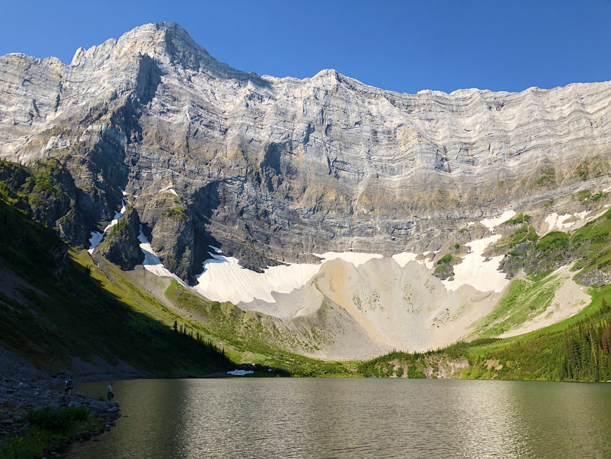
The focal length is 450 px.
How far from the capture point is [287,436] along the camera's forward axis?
50.2m

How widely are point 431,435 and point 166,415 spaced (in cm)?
3424

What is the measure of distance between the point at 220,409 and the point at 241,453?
100ft

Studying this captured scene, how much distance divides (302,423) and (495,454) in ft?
80.5

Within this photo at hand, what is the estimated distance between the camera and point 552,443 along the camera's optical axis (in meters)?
47.4

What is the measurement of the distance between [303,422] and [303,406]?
18.3 meters

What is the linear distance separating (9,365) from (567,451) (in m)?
74.4

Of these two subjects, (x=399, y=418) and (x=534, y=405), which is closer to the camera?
(x=399, y=418)

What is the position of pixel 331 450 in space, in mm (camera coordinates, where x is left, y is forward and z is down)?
(-2536, 44406, 21720)

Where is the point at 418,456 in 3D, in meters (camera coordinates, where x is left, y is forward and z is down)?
(-10.54, 41.88, 21.10)

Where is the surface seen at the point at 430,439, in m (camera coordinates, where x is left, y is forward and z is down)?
(-13.80, 49.69, 23.18)

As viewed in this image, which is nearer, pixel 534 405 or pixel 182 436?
pixel 182 436

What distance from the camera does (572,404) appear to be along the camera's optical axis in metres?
77.1

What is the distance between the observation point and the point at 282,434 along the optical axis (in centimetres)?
5156

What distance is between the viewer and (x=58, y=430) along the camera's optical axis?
42.2m

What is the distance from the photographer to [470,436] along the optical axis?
52.9 meters

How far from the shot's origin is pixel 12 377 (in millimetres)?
64812

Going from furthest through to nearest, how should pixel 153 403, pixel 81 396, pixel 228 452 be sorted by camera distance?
pixel 153 403 → pixel 81 396 → pixel 228 452

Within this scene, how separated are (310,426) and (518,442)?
24.0 metres

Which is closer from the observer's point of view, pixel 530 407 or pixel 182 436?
pixel 182 436

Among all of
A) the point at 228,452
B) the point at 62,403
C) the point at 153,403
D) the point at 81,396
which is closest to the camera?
the point at 228,452

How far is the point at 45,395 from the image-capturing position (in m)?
52.5

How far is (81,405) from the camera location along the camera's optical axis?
53.1 meters
